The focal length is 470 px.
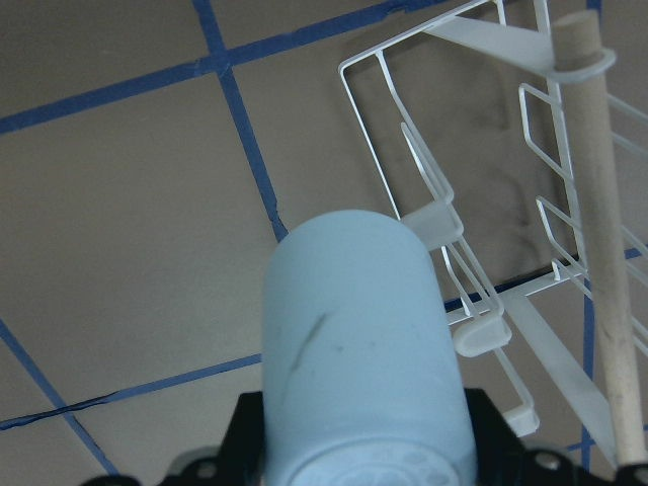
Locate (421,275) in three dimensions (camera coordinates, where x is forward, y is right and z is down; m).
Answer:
(0.165, 0.033, 0.012)

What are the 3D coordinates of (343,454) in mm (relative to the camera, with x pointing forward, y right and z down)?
(125, 5, 56)

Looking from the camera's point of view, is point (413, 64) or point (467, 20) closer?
point (467, 20)

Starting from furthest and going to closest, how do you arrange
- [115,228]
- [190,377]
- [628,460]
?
[190,377]
[115,228]
[628,460]

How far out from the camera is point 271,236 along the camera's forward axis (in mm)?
359

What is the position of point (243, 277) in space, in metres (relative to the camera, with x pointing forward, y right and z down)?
(0.374, -0.066, 0.028)

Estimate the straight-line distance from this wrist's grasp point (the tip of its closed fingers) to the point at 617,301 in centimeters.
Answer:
11.1

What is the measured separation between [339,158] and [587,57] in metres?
0.205

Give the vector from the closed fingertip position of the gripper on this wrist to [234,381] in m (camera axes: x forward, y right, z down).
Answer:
(0.264, -0.094, 0.067)

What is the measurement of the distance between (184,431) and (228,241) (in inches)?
8.35

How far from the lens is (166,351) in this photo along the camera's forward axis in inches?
15.84

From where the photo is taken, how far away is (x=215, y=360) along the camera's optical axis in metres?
0.411

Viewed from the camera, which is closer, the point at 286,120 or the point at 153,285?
the point at 286,120

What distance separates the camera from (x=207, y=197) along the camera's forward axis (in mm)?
340

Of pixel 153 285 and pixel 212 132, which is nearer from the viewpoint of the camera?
pixel 212 132

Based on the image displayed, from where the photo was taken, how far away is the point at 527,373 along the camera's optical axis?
450 mm

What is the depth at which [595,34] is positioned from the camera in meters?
0.139

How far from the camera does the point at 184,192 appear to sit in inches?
13.26

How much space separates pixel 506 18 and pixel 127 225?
0.964ft

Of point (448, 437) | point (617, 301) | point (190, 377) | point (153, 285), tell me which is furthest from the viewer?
point (190, 377)

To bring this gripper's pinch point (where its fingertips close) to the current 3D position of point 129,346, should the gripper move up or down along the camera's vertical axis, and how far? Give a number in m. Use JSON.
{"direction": "down", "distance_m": 0.030}

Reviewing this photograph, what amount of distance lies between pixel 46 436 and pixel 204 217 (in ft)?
0.913

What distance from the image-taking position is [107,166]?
32.3cm

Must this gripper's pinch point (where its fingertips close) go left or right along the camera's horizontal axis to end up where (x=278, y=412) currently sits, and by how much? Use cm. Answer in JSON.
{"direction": "left", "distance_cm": 2.5}

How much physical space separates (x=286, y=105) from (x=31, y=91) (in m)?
0.161

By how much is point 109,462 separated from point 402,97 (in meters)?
0.434

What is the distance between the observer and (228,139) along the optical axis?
1.055 ft
